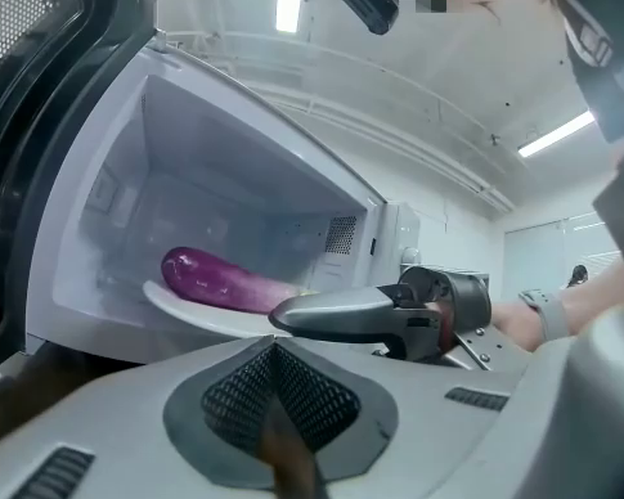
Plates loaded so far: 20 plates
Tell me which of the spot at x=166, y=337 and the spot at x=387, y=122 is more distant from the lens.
Looks like the spot at x=387, y=122.
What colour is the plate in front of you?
White
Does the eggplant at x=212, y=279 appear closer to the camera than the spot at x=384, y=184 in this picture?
yes
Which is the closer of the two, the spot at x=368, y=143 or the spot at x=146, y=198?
Going with the spot at x=146, y=198.
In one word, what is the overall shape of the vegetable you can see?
Elongated
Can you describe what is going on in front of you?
An open microwave is in front of me, with an eggplant resting on a plate inside it. My gripper is near the plate, and part of a person's arm is visible on the right. Behind that is a room with ceiling lights that are switched on.
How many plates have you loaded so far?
I have loaded 20 plates so far.
